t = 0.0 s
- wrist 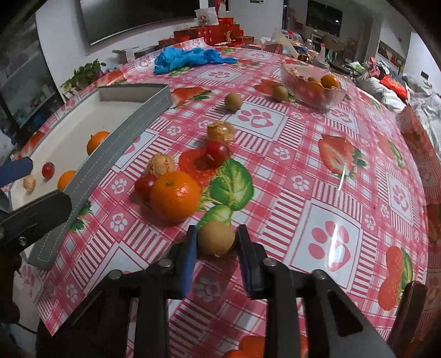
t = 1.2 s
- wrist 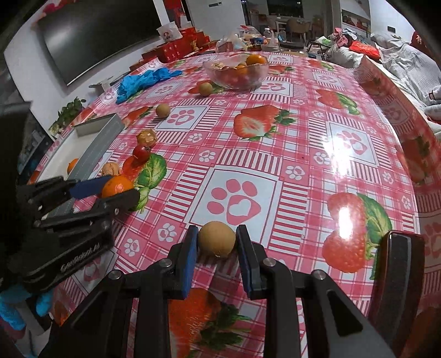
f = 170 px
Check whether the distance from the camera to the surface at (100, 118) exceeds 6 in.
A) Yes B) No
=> A
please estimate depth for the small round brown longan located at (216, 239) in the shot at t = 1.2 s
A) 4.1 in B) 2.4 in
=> A
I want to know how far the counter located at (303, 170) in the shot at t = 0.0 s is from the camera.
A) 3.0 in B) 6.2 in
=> B
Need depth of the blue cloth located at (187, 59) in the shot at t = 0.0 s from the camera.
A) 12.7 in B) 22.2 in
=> A
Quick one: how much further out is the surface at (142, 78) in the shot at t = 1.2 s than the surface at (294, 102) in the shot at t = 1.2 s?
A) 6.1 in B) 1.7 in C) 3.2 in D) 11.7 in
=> A
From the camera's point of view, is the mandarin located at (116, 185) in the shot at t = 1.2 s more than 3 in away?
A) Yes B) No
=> A
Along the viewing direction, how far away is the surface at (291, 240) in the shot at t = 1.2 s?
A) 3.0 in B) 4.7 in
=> B
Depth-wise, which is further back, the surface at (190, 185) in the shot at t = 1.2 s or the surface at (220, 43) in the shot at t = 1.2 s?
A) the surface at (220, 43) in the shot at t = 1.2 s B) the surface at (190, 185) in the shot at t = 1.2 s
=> A
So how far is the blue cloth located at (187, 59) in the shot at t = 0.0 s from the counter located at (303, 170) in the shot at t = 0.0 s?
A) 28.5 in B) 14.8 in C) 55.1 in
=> B
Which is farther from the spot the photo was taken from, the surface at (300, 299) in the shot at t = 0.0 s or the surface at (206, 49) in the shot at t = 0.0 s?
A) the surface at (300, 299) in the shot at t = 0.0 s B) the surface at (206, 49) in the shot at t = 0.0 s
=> B
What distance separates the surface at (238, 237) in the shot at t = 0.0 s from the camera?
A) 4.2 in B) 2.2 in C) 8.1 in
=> A
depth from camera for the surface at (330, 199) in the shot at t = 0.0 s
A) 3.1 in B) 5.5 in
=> B
